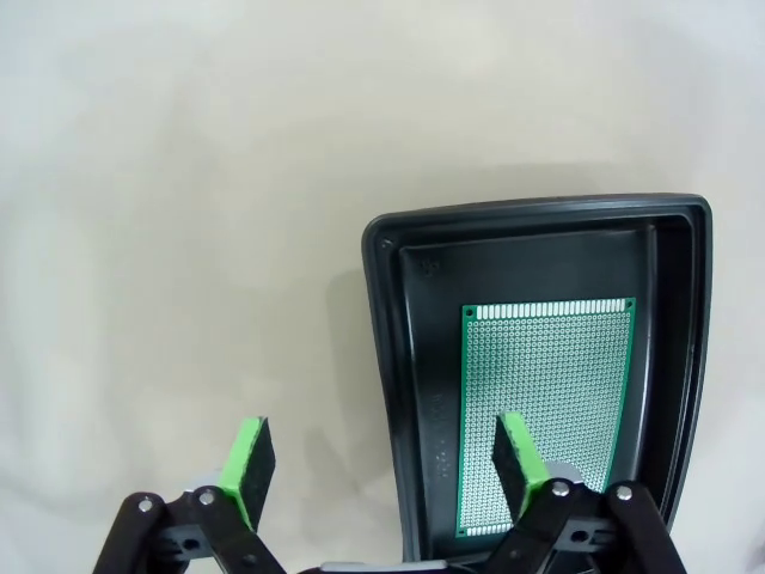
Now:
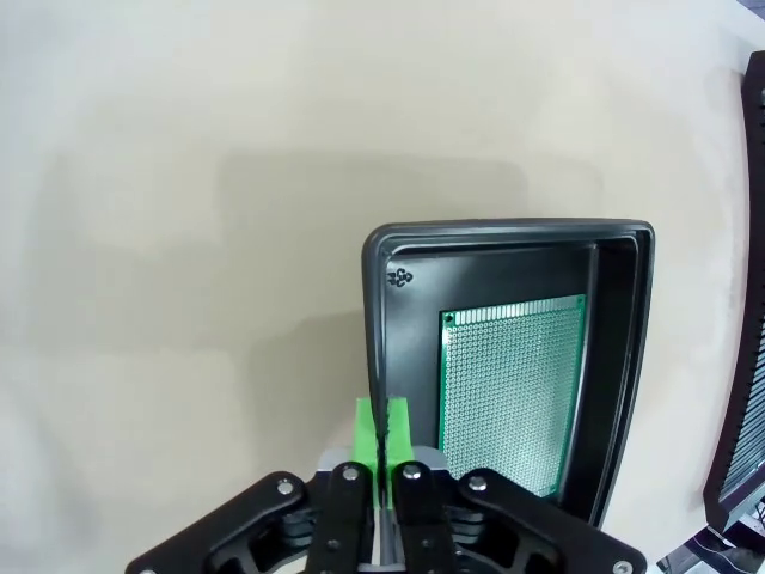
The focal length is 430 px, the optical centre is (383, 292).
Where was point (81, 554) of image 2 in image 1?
[62, 523]
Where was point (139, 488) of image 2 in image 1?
[102, 469]
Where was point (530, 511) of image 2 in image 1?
on the gripper
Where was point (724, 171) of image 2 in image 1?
out of view
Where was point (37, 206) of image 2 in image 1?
[17, 198]
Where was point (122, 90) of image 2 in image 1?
[78, 86]
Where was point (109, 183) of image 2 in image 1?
[67, 174]
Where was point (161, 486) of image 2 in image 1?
[120, 470]
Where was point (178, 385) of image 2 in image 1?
[126, 372]
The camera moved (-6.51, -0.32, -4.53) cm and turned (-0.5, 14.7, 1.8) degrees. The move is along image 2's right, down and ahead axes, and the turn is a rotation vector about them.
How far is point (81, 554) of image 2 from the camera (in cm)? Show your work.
Same point in image 1: (62, 523)
Lens distortion: too large to triangulate
Depth by eye ~ 18.7 cm
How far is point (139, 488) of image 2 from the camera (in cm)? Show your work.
Same point in image 1: (102, 469)
Lens distortion: too large to triangulate
Depth by eye ~ 19.0 cm
